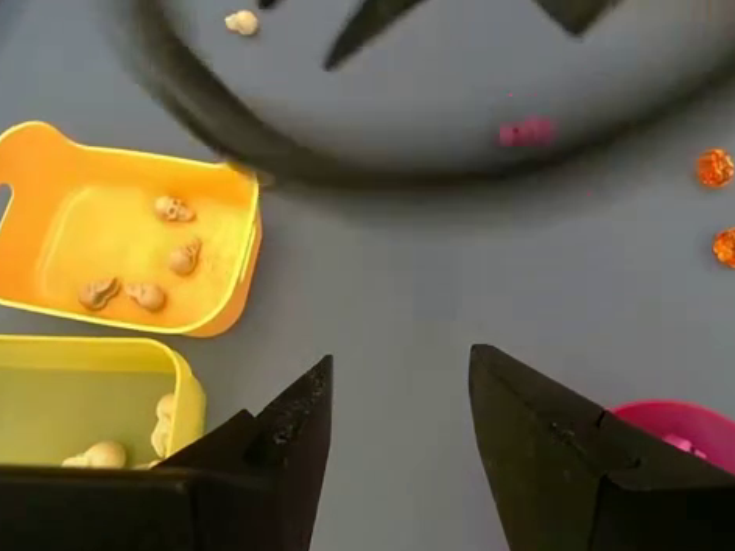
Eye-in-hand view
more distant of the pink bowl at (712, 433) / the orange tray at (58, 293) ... The orange tray.
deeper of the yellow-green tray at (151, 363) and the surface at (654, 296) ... The surface at (654, 296).
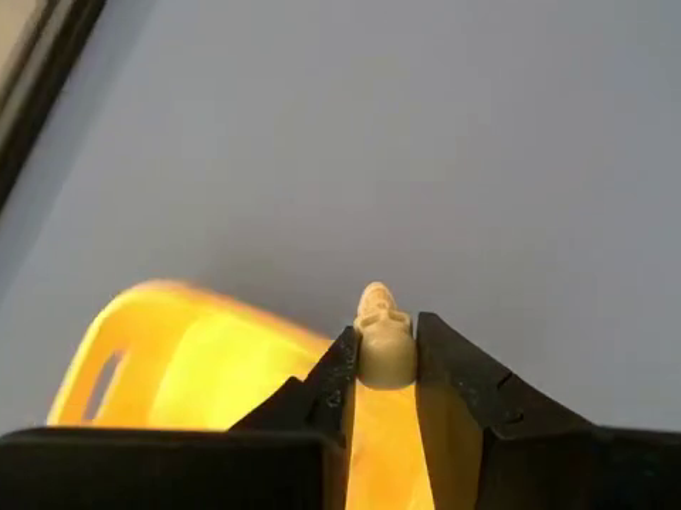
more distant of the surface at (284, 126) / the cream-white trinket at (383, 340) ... The surface at (284, 126).
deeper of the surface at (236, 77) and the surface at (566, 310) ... The surface at (236, 77).
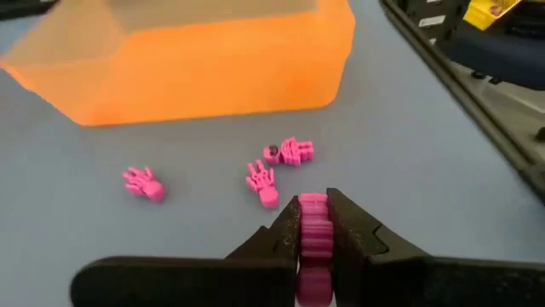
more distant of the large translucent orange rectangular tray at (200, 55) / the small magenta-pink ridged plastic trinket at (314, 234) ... The large translucent orange rectangular tray.
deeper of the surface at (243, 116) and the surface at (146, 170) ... The surface at (243, 116).
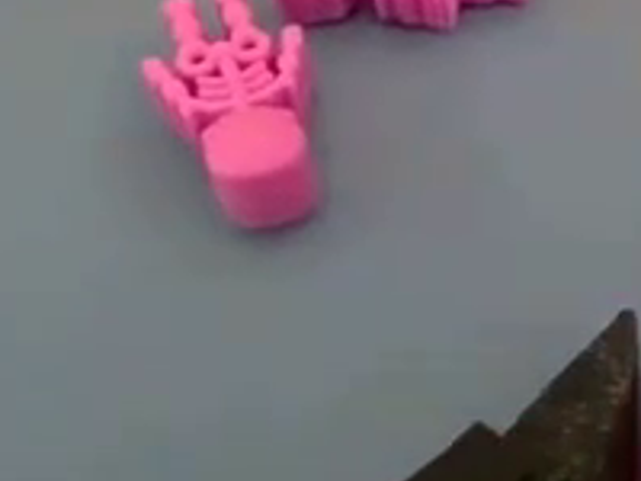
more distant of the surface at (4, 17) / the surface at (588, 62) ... The surface at (4, 17).
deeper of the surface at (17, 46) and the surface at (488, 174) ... The surface at (17, 46).
